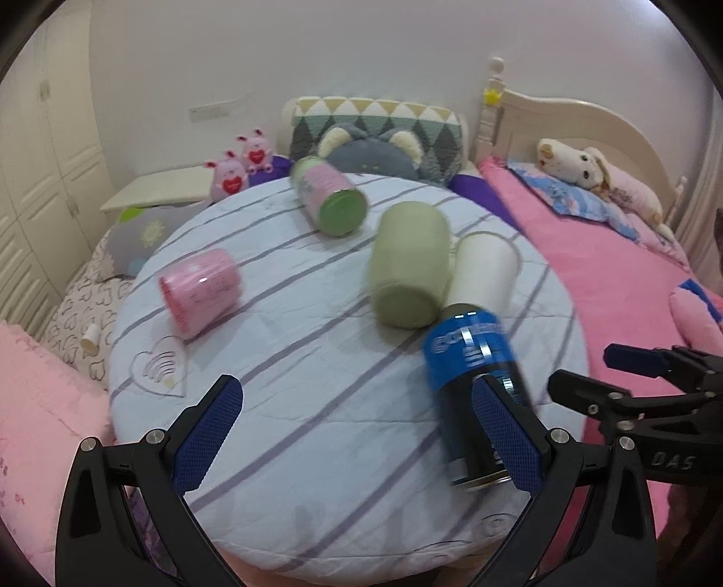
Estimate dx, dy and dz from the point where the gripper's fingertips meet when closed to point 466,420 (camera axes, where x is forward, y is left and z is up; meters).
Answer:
(0.010, -0.064, -0.036)

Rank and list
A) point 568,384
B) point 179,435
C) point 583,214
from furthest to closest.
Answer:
point 583,214, point 568,384, point 179,435

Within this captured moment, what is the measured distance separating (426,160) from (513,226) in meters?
0.409

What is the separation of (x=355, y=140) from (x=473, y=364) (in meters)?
0.900

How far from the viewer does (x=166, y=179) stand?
113.0cm

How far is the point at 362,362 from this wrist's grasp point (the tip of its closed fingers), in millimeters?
87

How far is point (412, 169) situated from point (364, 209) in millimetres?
657

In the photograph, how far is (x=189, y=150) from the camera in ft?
3.752

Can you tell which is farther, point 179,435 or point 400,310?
point 400,310

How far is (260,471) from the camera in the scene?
149mm

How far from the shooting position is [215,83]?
0.890 metres

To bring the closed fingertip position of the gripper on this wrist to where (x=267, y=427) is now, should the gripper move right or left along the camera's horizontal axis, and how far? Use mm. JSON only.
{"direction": "left", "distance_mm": 61}

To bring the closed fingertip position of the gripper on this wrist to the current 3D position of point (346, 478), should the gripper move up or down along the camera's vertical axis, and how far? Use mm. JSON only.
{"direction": "down", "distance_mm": 82}

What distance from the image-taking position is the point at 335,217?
31.2 centimetres

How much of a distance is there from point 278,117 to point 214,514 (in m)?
1.346

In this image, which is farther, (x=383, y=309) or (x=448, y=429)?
(x=383, y=309)

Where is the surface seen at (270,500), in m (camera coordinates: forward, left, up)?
(0.136, 0.054, -0.129)

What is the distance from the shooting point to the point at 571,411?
176mm

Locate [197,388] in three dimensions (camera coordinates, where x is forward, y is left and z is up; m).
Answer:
(0.185, 0.124, -0.072)

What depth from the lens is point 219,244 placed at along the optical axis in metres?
0.317

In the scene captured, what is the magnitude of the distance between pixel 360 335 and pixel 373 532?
157mm

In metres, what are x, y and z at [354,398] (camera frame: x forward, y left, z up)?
(0.194, 0.001, -0.074)

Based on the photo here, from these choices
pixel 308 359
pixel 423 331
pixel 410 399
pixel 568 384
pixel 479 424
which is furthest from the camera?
pixel 423 331

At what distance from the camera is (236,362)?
0.206 metres

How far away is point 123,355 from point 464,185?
3.276 ft

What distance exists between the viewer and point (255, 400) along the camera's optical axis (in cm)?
18.6

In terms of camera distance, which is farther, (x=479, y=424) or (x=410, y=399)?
(x=410, y=399)
